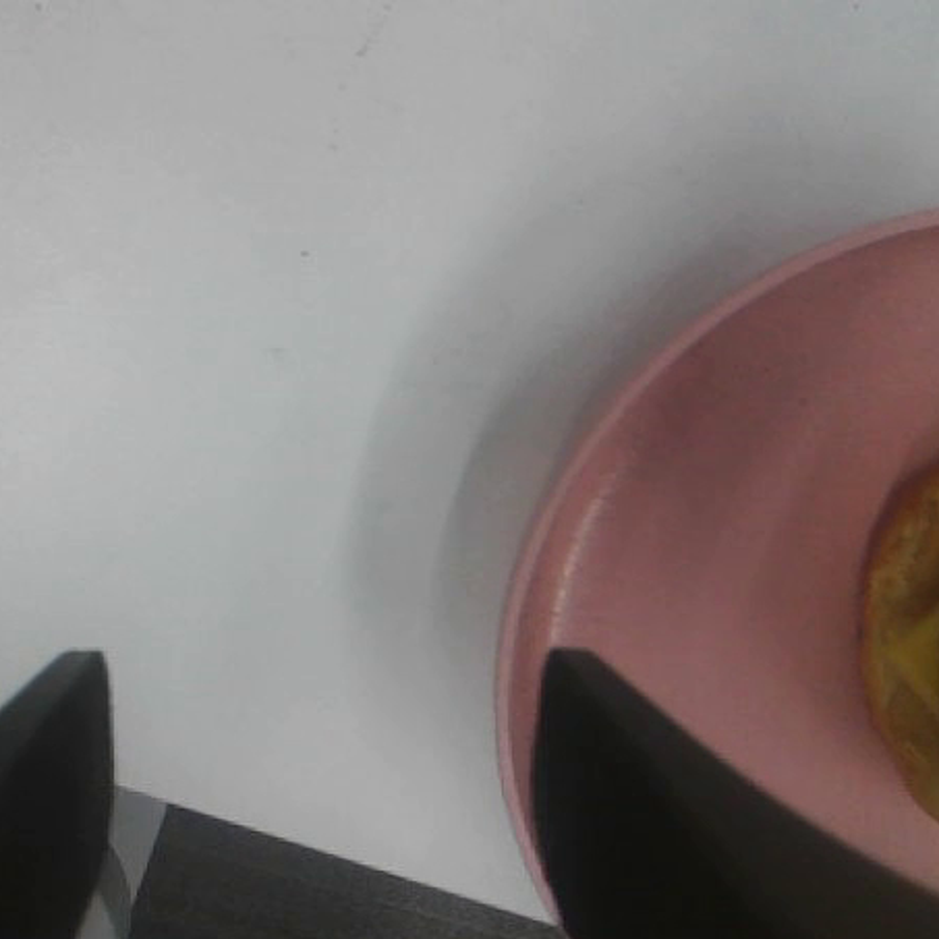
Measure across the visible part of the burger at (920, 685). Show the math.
Actual span ≈ 7.9 cm
Edge pixels: (920, 473), (920, 803)
Apparent span = 803 − 473 = 330 px
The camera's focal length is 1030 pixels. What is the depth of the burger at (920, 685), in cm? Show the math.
Depth = focal length × actual span ÷ apparent span = 1030 × 7.9 ÷ 330 = 24.7 cm
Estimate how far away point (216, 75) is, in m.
0.245
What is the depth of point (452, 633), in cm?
26.0
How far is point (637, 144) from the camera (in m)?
0.248
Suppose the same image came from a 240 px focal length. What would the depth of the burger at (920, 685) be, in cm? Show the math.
Depth = focal length × actual span ÷ apparent span = 240 × 7.9 ÷ 330 = 5.7 cm
